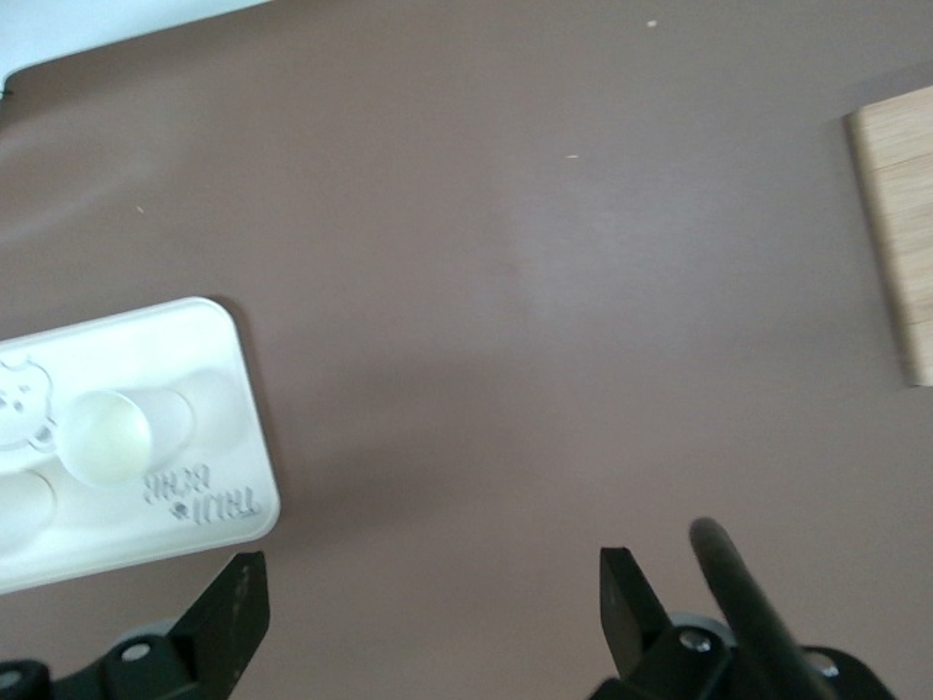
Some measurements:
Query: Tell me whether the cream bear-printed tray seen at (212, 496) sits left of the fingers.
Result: yes
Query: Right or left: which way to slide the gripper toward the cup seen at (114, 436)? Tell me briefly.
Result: Should be left.
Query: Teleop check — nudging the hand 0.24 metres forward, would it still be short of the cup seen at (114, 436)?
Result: yes
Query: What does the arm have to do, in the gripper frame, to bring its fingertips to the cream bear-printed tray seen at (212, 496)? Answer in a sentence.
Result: You'd move 0.221 metres to the left, 0.111 metres down and 0.338 metres forward.
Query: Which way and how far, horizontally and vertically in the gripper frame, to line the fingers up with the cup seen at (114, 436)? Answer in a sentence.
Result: In the gripper frame, pointing the fingers straight at the cup seen at (114, 436) calls for a shift of 0.285 metres to the left and 0.046 metres down.
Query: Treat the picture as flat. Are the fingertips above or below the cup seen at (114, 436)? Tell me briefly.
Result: The fingertips appear below the cup seen at (114, 436) in the picture.
